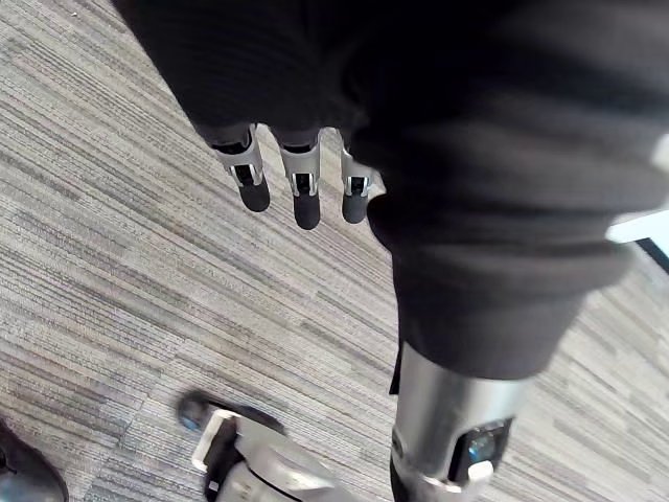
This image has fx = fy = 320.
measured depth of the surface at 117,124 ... 50 centimeters
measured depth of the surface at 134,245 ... 50 centimeters
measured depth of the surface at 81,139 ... 48 centimeters
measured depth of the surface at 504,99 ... 5 centimeters
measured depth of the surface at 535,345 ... 7 centimeters
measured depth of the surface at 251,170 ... 16 centimeters
